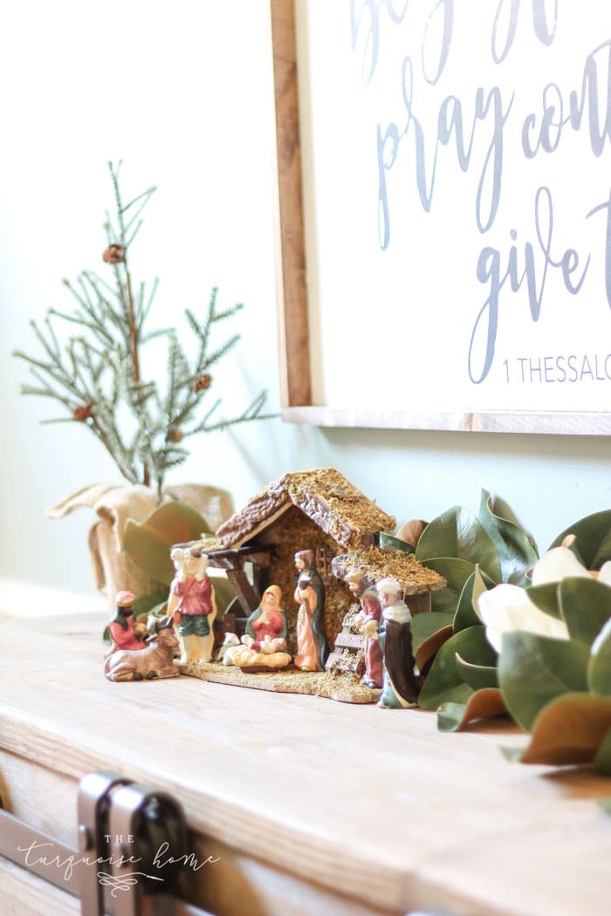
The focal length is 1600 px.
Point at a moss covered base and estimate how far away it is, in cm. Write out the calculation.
Pixel: (285, 681)
Edges: (178, 666), (380, 693)
Size in pixels = √((380 − 178)² + (693 − 666)²) = 204 px
Actual size ≈ 16.2 cm
Distance = focal length × actual size ÷ size in pixels = 1600 × 16.2 ÷ 204 = 127.1 cm
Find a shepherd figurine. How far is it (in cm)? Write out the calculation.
Pixel: (192, 604)
Edges: (187, 547), (199, 662)
Size in pixels = √((199 − 187)² + (662 − 547)²) = 116 px
Actual size ≈ 10.0 cm
Distance = focal length × actual size ÷ size in pixels = 1600 × 10.0 ÷ 116 = 137.9 cm
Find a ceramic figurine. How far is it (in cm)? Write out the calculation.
Pixel: (394, 646)
Edges: (387, 576), (401, 708)
Size in pixels = √((401 − 387)² + (708 − 576)²) = 133 px
Actual size ≈ 10.1 cm
Distance = focal length × actual size ÷ size in pixels = 1600 × 10.1 ÷ 133 = 121.5 cm
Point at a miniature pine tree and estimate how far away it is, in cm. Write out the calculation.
Pixel: (115, 363)
Edges: (110, 162), (160, 489)
Size in pixels = √((160 − 110)² + (489 − 162)²) = 331 px
Actual size ≈ 34.4 cm
Distance = focal length × actual size ÷ size in pixels = 1600 × 34.4 ÷ 331 = 166.3 cm
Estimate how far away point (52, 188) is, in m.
1.94
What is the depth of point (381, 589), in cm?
122.3
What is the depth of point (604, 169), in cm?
122.2
